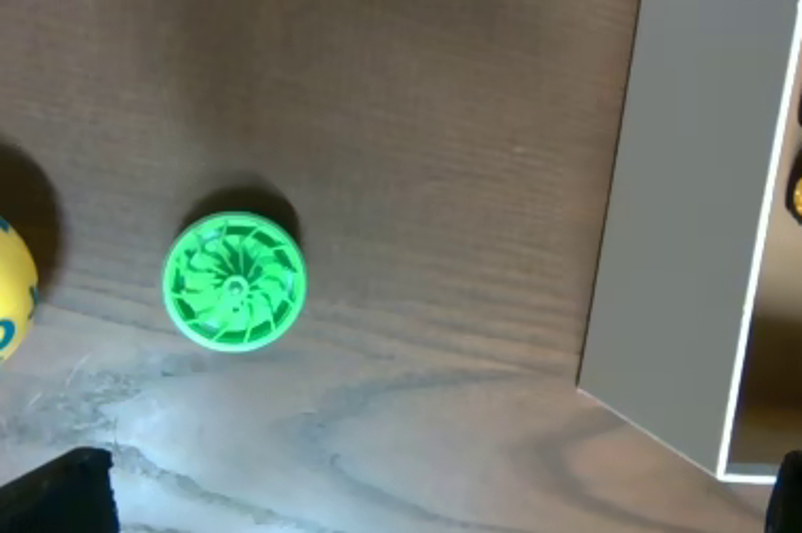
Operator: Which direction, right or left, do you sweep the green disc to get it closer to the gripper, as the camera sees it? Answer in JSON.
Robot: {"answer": "right"}
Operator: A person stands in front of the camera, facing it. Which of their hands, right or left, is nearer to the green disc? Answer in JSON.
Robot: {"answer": "right"}
